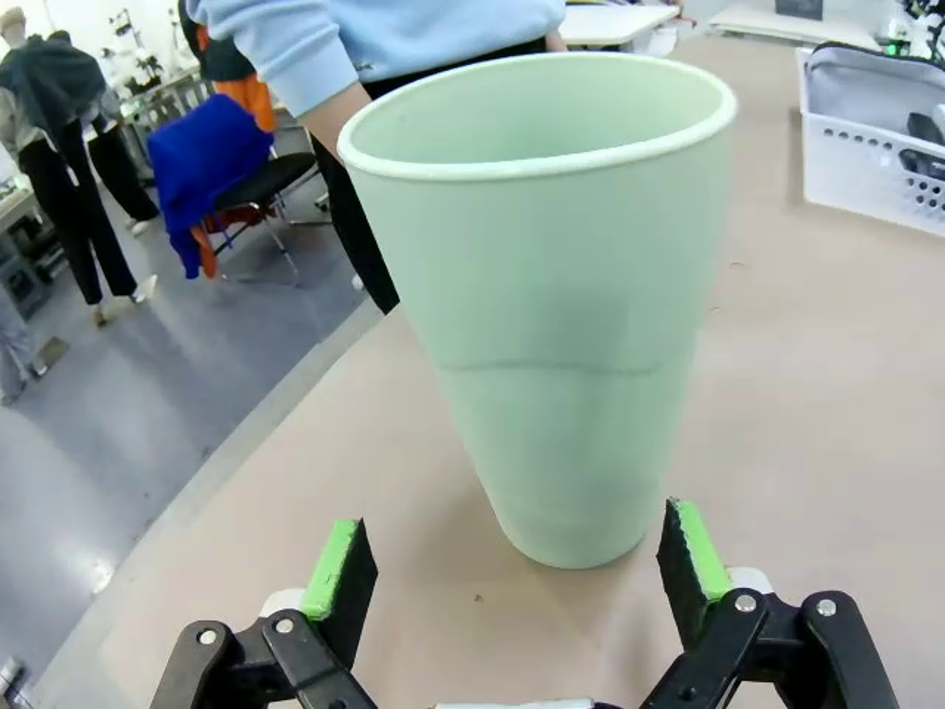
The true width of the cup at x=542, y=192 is 7.1 centimeters.
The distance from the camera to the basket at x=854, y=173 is 30.7 centimeters.
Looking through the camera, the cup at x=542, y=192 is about 8.0 centimeters away.
